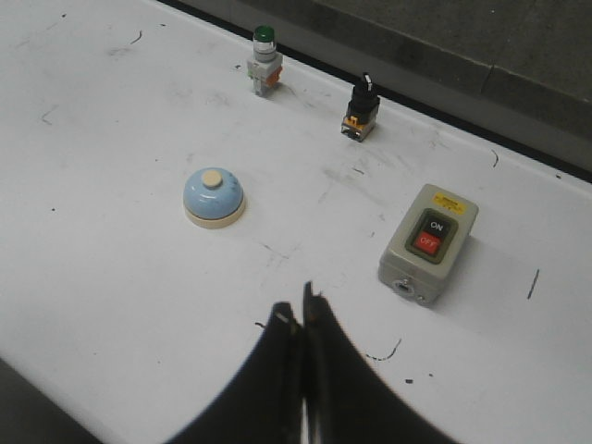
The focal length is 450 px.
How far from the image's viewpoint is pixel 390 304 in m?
0.41

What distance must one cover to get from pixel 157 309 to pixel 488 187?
36.7cm

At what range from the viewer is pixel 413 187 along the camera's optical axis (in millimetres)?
500

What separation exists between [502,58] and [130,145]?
41.6 cm

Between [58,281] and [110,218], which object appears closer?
[58,281]

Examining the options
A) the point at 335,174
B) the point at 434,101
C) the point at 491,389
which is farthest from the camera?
the point at 434,101

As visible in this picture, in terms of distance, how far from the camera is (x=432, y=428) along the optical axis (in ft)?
0.21

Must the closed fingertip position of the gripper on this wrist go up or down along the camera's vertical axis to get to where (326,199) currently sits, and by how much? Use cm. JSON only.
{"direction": "up", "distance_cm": 4.5}

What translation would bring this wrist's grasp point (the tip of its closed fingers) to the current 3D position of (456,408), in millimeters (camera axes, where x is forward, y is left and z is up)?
(248, -126, -124)

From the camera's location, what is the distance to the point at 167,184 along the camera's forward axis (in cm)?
48.8

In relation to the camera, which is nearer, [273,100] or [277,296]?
[277,296]

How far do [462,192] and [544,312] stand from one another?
0.473 ft

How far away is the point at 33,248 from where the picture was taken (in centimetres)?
43.2

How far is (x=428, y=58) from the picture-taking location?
0.51 metres

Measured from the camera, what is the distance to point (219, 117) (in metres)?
0.55

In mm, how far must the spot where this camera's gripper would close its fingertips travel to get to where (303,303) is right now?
299

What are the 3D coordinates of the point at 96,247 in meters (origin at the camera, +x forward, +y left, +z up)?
(0.436, 0.187, -0.035)

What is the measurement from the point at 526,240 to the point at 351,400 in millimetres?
455

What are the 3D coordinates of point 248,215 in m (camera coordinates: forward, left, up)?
(0.469, 0.046, -0.004)

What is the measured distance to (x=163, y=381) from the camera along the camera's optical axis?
1.199 ft

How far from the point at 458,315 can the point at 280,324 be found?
356 mm

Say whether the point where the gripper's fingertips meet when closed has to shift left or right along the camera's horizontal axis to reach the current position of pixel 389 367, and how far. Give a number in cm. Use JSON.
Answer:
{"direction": "right", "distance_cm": 7.7}

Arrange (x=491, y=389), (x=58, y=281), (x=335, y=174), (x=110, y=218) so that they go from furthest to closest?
(x=335, y=174)
(x=110, y=218)
(x=58, y=281)
(x=491, y=389)

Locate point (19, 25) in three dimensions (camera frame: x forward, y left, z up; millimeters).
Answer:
(645, 384, 261)

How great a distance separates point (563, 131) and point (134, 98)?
0.49 metres

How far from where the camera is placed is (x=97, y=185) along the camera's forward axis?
18.98 inches
